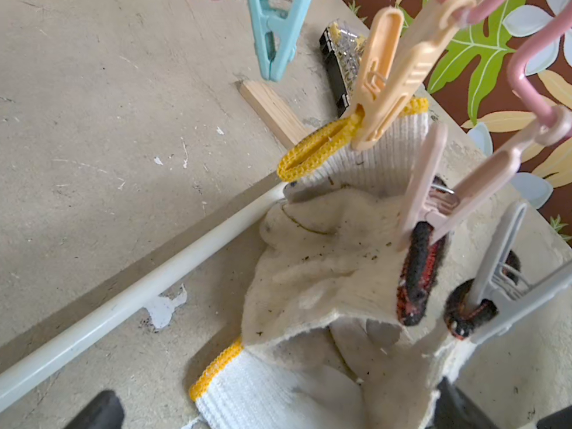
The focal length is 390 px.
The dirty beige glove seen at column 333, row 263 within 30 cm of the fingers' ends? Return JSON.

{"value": true}

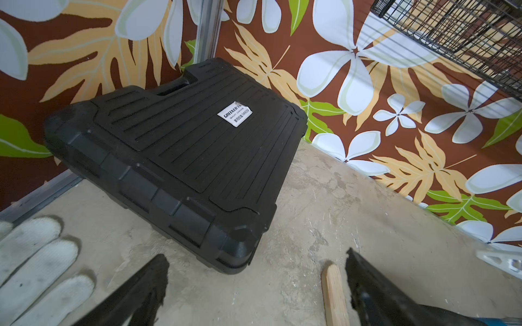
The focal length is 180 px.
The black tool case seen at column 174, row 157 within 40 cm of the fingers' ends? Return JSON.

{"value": true}

